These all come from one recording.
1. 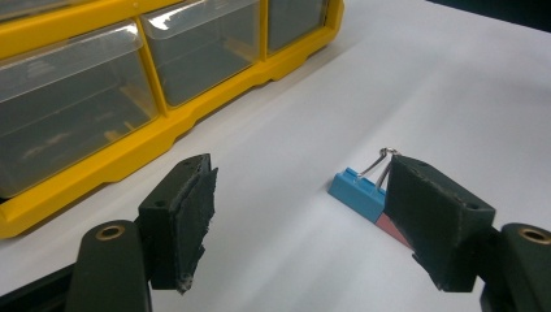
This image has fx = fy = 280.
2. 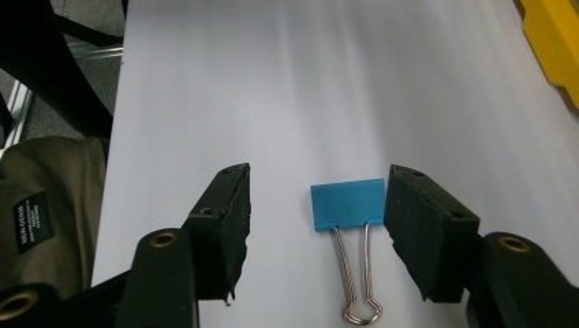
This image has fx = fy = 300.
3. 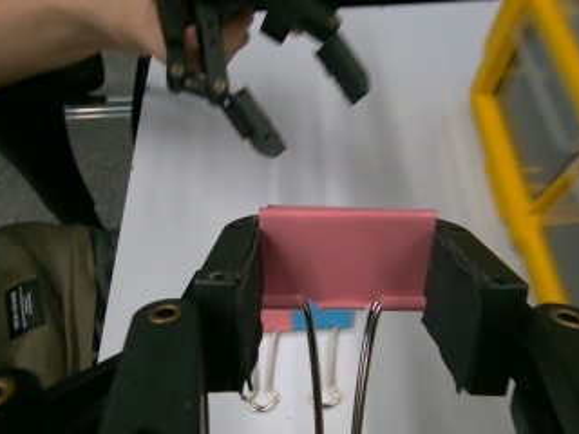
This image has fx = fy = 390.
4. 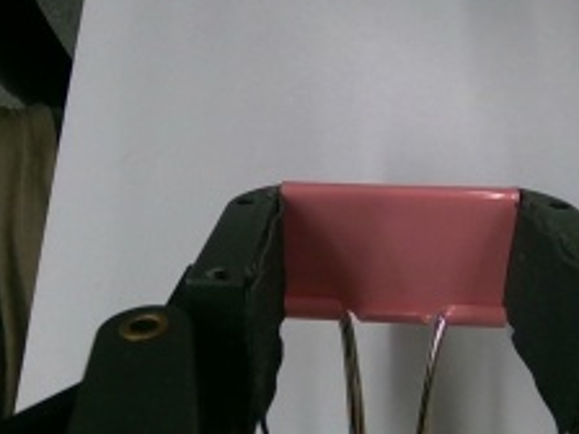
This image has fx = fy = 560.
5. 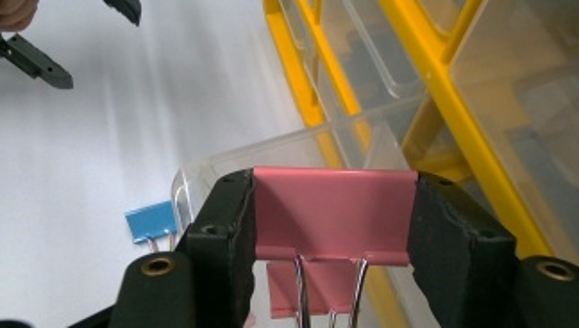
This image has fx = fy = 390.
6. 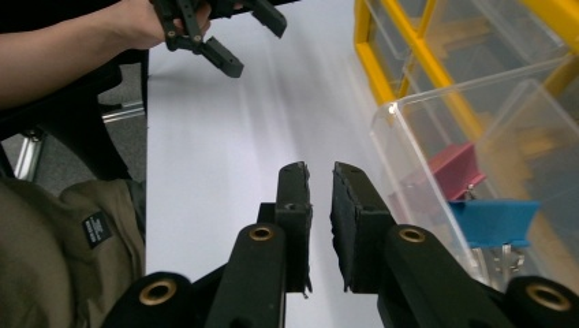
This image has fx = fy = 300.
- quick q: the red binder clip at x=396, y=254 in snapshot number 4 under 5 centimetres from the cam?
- No.
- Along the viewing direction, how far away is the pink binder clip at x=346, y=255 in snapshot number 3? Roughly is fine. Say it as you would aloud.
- Eight centimetres.
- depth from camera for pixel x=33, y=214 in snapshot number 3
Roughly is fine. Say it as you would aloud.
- One hundred seven centimetres.
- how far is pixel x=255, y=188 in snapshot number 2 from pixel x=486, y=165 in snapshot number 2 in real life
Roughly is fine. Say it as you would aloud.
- Fourteen centimetres.
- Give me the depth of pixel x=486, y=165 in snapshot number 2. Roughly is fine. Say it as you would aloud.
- Eighteen centimetres.
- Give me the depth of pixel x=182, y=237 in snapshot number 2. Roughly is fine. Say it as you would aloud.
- Seven centimetres.
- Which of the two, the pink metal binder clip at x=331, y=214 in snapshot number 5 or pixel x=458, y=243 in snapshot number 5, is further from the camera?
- The pink metal binder clip at x=331, y=214 in snapshot number 5.
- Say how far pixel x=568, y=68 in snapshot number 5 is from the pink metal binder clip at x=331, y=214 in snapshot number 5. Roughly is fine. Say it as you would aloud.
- Seven centimetres.
